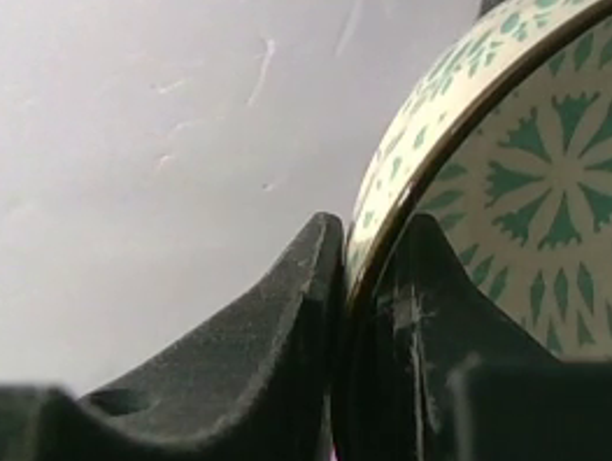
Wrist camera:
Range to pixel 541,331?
Relative to the camera, pixel 541,331 sits at a depth of 17.6cm.

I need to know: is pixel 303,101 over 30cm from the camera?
Yes.

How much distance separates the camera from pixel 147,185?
Along the camera's viewing axis, pixel 147,185 is 72.5cm out.

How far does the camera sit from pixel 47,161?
The camera is separated from pixel 47,161 by 70.7cm.

